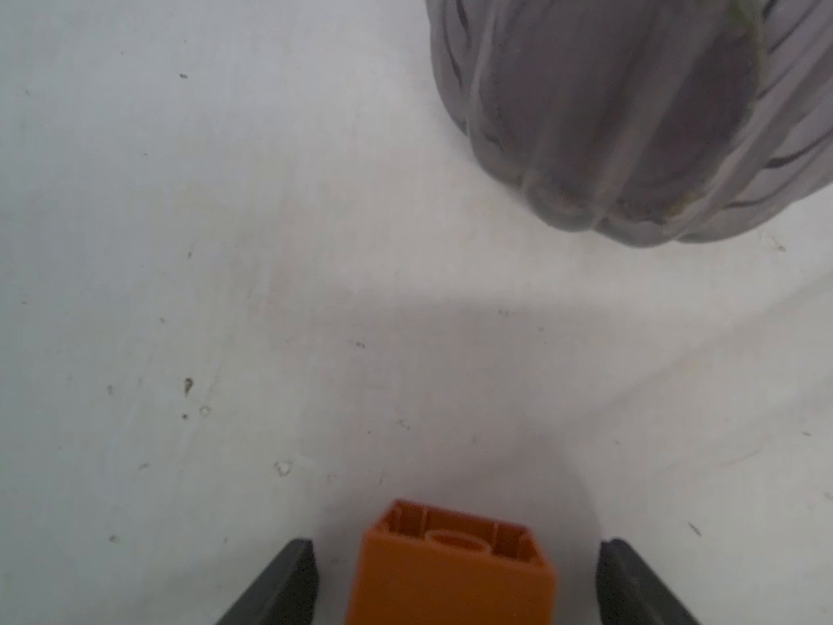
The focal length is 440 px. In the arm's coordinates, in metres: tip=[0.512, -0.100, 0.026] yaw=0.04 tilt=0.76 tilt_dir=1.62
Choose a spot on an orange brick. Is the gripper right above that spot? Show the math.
Orange brick: pixel (446, 603)
Going straight down, the gripper lands at: (463, 565)
Gap right in the image ≈ -0.003 m
Gap up in the image ≈ 0.000 m
Image right, in the arm's axes = (cos(yaw), sin(yaw)) = (cos(0.04), sin(0.04)) = (0.999, 0.040)
Image up, in the arm's axes = (-sin(yaw), cos(yaw)) = (-0.040, 0.999)
Move = gap right × image right + gap up × image up = -0.003 × (0.999, 0.040) + 0.000 × (-0.040, 0.999) = (-0.003, 0.000) m
Target = tip + move = (0.512, -0.100) + (-0.003, 0.000) = (0.509, -0.100) m
Distance to move = √((-0.003)² + 0.000²) = 0.003 m
Lined up (within 0.02 m)? 0.003 < 0.02, so yes
